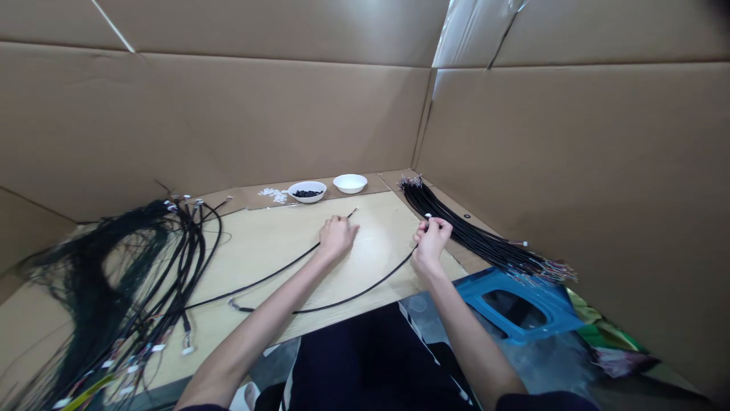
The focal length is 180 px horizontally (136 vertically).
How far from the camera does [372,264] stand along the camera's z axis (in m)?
0.43

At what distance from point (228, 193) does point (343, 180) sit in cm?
40.2

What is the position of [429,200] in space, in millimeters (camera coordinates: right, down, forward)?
(193, -10, 610)

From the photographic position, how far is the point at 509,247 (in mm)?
431

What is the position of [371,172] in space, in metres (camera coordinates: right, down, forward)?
(0.000, -0.186, 0.827)

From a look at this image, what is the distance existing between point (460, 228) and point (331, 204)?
398mm

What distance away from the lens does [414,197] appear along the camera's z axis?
624mm

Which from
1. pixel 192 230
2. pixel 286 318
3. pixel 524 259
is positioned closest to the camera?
pixel 286 318

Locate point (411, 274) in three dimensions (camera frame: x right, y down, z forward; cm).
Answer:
(8.6, 20.7, 39.9)

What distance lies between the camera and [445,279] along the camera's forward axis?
0.31 metres

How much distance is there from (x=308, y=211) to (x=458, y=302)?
0.47m

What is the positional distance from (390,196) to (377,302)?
0.42 meters

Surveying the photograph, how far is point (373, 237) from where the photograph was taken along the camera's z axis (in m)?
0.49

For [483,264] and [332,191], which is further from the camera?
[332,191]

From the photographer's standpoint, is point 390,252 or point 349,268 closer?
point 349,268

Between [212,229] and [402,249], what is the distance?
506mm

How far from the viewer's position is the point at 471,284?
913mm

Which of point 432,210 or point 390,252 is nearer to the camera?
point 390,252

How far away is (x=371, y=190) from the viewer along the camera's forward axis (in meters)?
0.68

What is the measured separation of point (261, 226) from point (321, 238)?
21.5 centimetres

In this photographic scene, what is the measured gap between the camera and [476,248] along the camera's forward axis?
45.2 cm

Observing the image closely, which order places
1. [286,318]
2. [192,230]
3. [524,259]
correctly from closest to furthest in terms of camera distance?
[286,318], [524,259], [192,230]

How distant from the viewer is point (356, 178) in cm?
63.7
